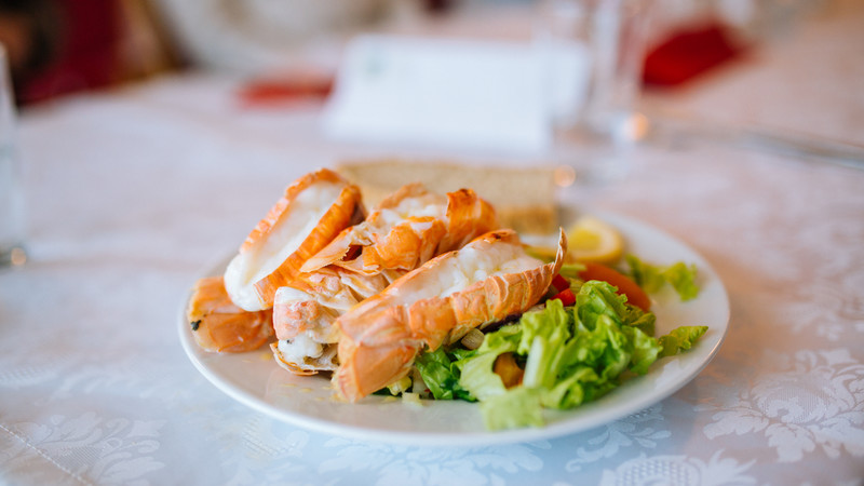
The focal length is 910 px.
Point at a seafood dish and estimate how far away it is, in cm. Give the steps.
Location: (432, 302)
Edges: (199, 281), (696, 337)
Apparent span = √((696 - 199)² + (337 - 281)²) = 500 px
Real span ≈ 24.0 cm
Distance = focal length × real span / apparent span = 910 × 24.0 / 500 = 43.7 cm
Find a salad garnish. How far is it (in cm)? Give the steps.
Location: (561, 347)
Edges: (390, 390), (697, 291)
Apparent span = √((697 - 390)² + (390 - 291)²) = 323 px
Real span ≈ 14.9 cm
Distance = focal length × real span / apparent span = 910 × 14.9 / 323 = 42.0 cm
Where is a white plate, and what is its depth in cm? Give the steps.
Location: (463, 417)
Edges: (217, 387), (723, 331)
Apparent span = √((723 - 217)² + (387 - 331)²) = 509 px
Real span ≈ 23.2 cm
Distance = focal length × real span / apparent span = 910 × 23.2 / 509 = 41.5 cm
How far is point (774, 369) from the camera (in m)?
0.478
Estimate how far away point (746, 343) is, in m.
0.505
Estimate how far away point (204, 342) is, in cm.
45.6
